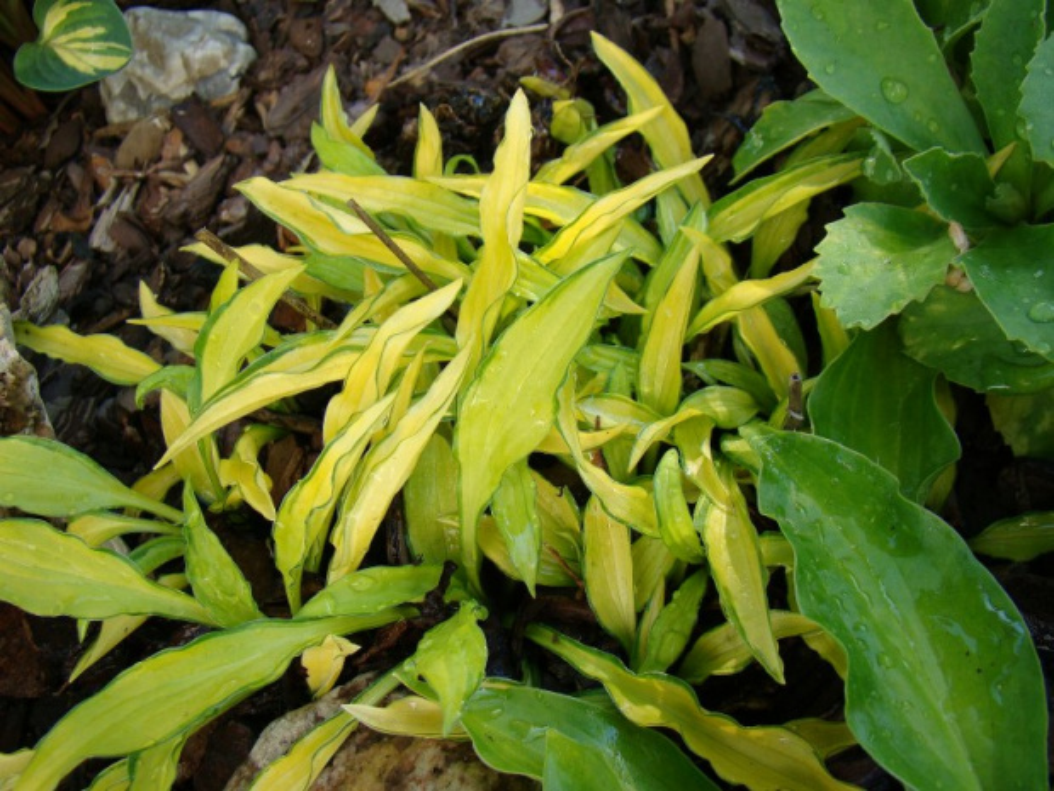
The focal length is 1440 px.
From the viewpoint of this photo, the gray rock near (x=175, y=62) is 0.784 metres away.
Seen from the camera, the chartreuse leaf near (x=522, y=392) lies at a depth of 0.529 metres.
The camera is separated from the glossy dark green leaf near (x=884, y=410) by 0.542 metres.
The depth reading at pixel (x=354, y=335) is 0.595 metres.
